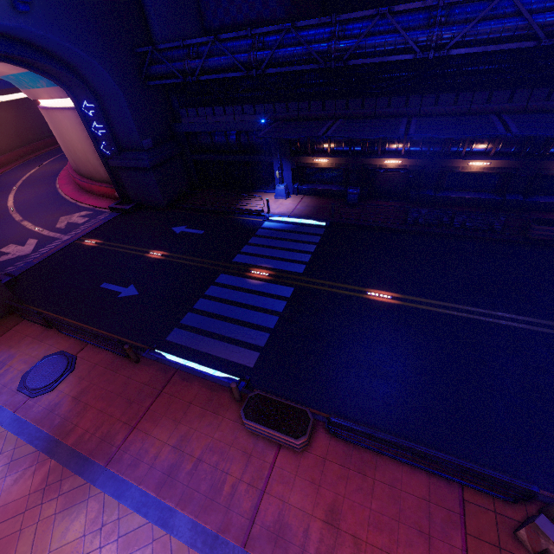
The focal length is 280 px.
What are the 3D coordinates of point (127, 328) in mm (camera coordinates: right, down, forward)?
(-7353, 2536, 13641)

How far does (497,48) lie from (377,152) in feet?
25.6

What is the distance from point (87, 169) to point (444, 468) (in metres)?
34.5

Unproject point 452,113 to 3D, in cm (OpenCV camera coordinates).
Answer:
(1017, -947, 1608)

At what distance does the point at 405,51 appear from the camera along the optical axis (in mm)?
16047

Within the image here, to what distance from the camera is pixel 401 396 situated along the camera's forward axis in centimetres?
972

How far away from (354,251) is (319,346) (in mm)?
7243

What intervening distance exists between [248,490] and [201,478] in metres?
1.48

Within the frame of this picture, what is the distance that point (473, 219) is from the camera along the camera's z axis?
54.5 feet

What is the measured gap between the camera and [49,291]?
16.7 metres

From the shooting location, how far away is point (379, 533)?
6.97 m

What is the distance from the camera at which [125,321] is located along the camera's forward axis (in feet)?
46.0

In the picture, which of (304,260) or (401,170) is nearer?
(304,260)

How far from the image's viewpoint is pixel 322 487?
25.6 feet

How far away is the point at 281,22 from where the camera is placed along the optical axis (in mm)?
19266

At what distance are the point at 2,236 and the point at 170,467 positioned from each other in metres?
26.5

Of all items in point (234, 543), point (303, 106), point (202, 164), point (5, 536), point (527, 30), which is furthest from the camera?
point (202, 164)

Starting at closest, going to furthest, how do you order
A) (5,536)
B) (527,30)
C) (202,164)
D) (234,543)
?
(234,543), (5,536), (527,30), (202,164)

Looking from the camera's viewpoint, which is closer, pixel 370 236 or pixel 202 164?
pixel 370 236

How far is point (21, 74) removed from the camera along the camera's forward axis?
20.9 meters

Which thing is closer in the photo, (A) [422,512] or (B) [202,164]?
(A) [422,512]

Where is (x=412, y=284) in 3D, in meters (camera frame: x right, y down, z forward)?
(6.82, 0.37, 13.95)

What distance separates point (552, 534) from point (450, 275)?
33.8 feet
